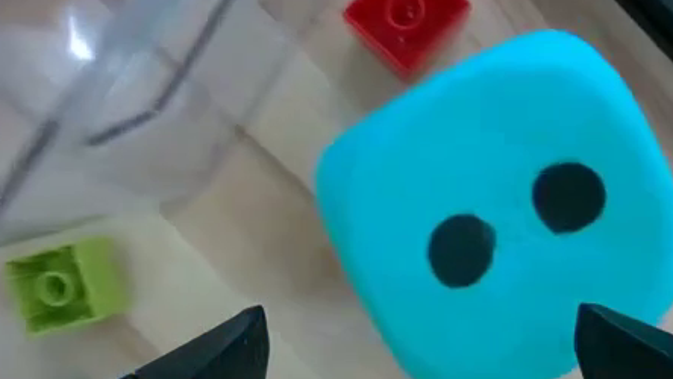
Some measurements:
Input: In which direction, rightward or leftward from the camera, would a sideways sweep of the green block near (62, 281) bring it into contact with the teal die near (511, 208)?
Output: rightward
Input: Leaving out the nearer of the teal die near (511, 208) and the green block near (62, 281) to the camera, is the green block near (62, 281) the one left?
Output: yes
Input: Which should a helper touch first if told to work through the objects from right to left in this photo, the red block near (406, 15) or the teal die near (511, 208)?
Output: the teal die
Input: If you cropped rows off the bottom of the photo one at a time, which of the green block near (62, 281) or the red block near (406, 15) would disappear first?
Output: the green block
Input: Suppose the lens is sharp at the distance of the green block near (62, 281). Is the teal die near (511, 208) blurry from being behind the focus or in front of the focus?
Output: in front of the focus
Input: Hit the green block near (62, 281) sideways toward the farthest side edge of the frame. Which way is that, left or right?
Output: right
